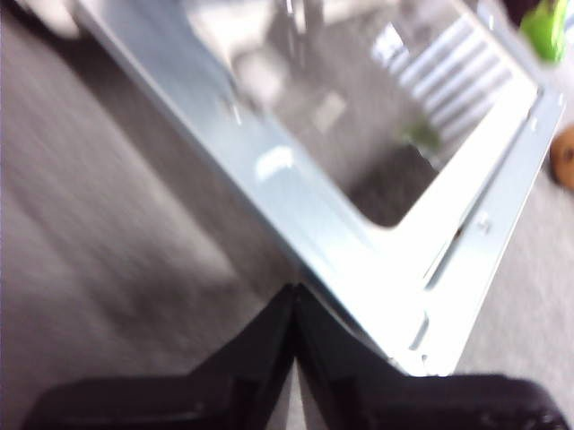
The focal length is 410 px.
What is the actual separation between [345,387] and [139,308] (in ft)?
0.284

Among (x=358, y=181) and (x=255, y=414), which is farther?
(x=358, y=181)

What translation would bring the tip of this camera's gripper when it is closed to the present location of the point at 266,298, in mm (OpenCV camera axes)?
(-11, 2, 30)

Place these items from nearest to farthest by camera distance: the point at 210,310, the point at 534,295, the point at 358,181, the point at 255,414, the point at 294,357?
the point at 255,414 → the point at 294,357 → the point at 210,310 → the point at 358,181 → the point at 534,295

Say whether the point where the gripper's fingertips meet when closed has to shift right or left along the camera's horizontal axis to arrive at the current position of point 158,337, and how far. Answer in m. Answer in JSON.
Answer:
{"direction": "left", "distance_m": 0.043}

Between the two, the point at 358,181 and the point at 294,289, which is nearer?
the point at 294,289

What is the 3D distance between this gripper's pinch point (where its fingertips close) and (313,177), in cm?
4.2

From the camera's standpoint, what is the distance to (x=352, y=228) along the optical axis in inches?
5.02

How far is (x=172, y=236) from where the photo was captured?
0.143 meters

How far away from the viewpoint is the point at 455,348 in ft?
0.417

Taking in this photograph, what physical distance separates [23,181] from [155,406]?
103 millimetres

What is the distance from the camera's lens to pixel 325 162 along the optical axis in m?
0.201

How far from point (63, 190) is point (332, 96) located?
0.148 metres

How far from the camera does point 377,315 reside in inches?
4.59

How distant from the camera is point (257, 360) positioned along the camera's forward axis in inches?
3.31

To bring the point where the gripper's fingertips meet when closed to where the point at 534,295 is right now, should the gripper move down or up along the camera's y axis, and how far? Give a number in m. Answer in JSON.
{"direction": "down", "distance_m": 0.021}

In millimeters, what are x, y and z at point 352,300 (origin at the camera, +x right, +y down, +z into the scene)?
(17, 24, 115)

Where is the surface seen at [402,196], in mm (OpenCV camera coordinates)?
(59, -10, 223)

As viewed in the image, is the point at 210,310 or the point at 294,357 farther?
the point at 210,310

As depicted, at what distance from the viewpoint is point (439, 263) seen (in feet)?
0.471

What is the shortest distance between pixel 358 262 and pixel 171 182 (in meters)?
0.076

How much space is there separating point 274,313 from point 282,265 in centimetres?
5.5

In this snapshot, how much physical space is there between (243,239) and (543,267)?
22.7 cm

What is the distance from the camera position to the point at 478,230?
165 millimetres

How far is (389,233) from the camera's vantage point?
0.141 meters

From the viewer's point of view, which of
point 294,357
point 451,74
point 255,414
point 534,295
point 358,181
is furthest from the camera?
point 451,74

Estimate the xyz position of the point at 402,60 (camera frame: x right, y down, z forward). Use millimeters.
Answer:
(75, -108, 284)
